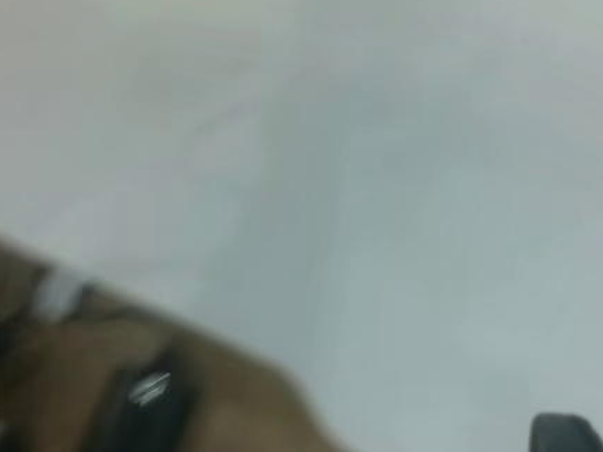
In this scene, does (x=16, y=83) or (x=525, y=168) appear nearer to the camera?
(x=525, y=168)

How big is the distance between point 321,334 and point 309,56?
0.560 ft

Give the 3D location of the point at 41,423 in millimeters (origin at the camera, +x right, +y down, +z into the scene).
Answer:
(-143, 109, 474)

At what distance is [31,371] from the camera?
1.592 ft

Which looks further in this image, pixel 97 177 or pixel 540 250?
pixel 97 177

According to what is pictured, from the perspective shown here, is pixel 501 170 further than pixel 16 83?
No

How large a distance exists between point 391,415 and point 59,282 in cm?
20.9

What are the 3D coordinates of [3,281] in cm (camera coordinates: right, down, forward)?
(-17.4, 3.3, 50.9)

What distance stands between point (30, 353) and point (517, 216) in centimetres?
28.3

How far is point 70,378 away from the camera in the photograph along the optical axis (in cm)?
47.9

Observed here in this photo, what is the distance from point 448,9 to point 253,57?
0.120m

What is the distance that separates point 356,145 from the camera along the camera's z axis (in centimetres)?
49.0

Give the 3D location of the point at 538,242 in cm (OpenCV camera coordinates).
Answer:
(12.6, 0.9, 44.8)

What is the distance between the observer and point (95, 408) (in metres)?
0.470

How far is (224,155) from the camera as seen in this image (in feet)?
1.660

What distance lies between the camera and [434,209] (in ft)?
1.531

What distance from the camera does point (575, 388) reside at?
420 mm

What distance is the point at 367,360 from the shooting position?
17.59 inches

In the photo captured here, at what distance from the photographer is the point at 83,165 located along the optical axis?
1.722 feet

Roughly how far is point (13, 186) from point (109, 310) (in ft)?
0.346
